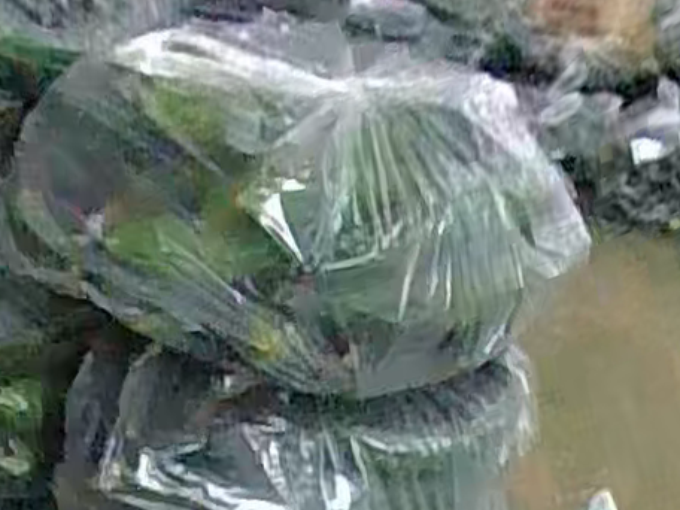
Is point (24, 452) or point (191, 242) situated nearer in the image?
point (191, 242)

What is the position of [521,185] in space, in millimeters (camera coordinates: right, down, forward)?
(100, -38, 601)

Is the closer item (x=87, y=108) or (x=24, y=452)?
(x=87, y=108)

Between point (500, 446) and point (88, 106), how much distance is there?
0.303 meters

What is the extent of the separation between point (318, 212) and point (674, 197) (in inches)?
61.67

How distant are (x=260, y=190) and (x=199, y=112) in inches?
2.44

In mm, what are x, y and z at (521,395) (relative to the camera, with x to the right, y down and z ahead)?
(115, 89, 671)

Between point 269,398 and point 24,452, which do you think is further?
point 24,452

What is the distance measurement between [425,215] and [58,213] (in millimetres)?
183

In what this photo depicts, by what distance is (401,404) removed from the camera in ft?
1.851

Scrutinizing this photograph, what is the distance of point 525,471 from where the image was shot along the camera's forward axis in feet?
3.672

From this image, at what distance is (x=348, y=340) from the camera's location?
0.516m

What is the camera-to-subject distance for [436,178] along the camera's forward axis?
0.581 metres

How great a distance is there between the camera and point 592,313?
1614 mm

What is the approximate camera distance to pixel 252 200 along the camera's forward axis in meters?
0.495

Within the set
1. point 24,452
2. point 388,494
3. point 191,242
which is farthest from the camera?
point 24,452

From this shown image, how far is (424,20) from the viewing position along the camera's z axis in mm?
2295

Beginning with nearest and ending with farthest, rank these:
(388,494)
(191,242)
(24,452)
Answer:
(191,242)
(388,494)
(24,452)

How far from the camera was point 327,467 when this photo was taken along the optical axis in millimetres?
557

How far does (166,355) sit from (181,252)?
0.075 metres

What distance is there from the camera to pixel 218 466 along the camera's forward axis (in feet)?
1.813

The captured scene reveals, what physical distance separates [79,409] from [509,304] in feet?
0.836

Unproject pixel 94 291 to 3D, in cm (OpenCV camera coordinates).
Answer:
(-12.3, 1.8, 52.8)
